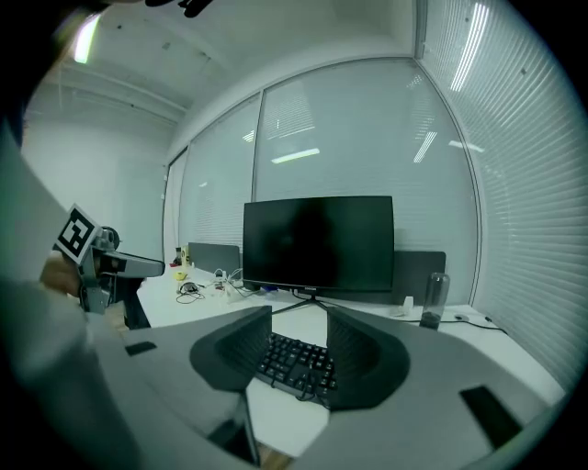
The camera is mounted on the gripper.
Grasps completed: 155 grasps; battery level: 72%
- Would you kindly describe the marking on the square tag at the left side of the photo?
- A black-and-white blocky pattern.
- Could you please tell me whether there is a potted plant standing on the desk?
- No, there isn't.
- Tell me the distance from the viewpoint to the point at x=306, y=341.
- around 36.1cm
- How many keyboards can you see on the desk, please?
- One keyboard.
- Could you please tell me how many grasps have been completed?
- So far, 155 grasps have been completed.
